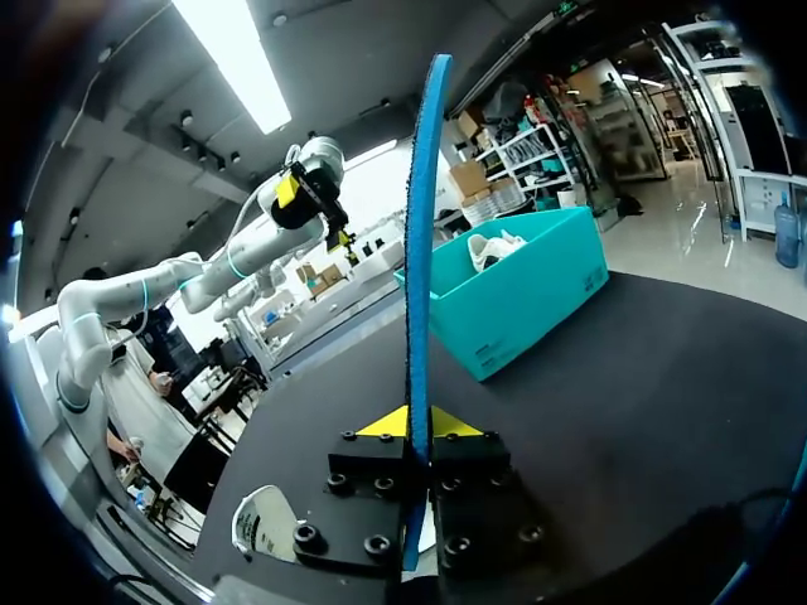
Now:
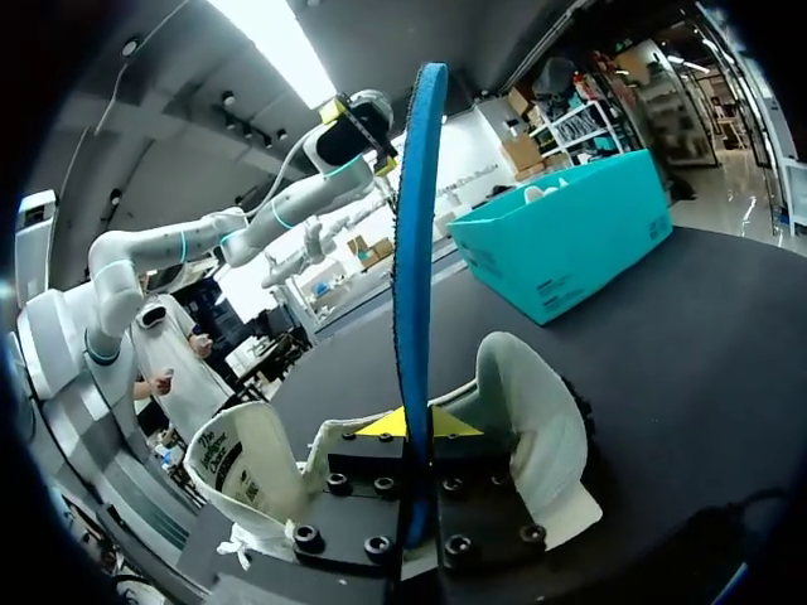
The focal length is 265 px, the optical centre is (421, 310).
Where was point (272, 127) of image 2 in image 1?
[226, 150]
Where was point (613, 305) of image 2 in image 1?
[545, 362]
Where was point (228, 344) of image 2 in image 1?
[184, 377]
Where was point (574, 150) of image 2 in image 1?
[521, 172]
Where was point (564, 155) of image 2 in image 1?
[511, 179]
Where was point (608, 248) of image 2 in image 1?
[543, 309]
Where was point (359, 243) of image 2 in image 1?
[308, 271]
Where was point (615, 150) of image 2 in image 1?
[562, 172]
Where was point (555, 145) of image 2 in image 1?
[502, 168]
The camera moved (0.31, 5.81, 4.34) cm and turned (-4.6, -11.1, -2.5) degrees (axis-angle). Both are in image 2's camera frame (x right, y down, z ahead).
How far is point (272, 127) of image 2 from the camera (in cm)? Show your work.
Match in image 1: (226, 150)
Lens distortion: too large to triangulate
Depth ~ 267.3 cm
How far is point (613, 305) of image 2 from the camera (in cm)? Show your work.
Match in image 1: (545, 362)
Lens distortion: too large to triangulate
Depth ~ 24.4 cm
